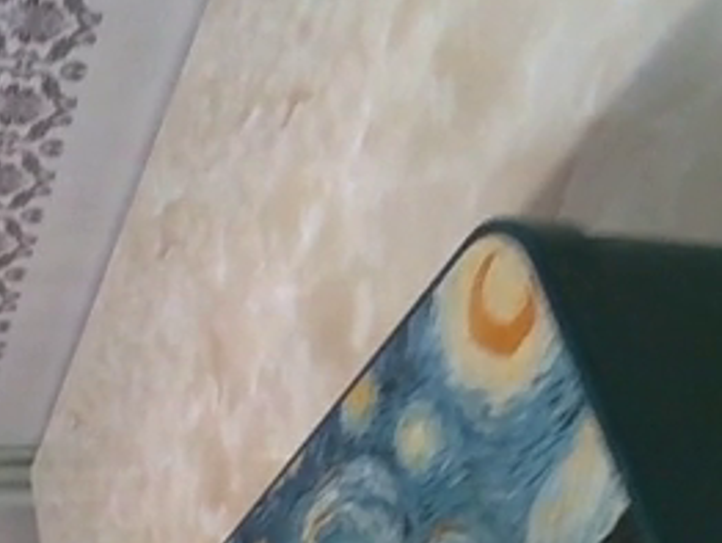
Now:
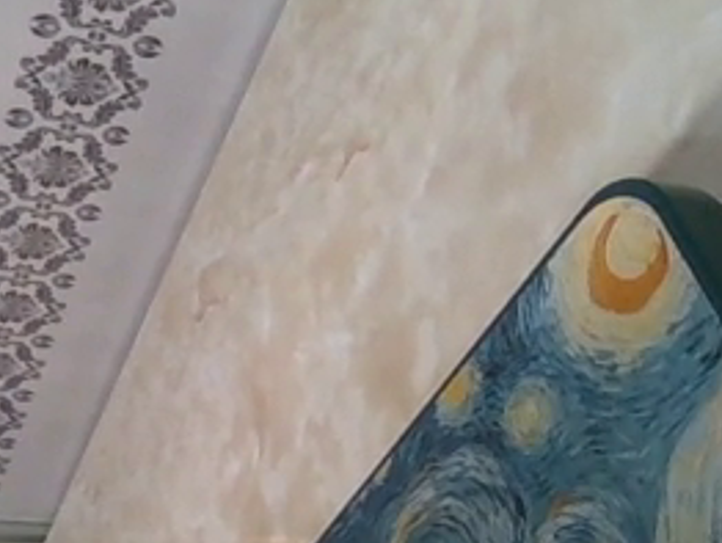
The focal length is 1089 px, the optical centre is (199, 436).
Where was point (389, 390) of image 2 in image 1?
[331, 347]
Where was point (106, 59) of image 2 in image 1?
out of view
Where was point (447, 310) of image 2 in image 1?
[383, 274]
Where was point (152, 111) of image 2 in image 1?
[108, 45]
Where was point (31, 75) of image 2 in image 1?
out of view
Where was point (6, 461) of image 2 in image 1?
out of view
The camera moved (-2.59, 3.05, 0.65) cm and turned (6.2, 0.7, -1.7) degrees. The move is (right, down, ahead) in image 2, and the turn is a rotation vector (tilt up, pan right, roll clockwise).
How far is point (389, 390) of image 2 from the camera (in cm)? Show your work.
Same point in image 1: (331, 347)
Lens distortion: small
Without the rotation = (331, 347) rotated by (-6.2, -0.7, 1.7) degrees = (318, 469)
Shift in y = 469 - 390 = 79 px
Pixels from centre = 469 - 436 = 33 px
Depth = (focal length * move down - pixels from centre * move ahead) / shift = (1089 * 3.05 - 33 * 0.65) / 79 = (3321.45 - 21.45) / 79 = 3300 / 79 = 41.8 cm
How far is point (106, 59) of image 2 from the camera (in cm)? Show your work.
Same point in image 1: out of view, so can't triangulate
Estimated depth ~ 57.7 cm
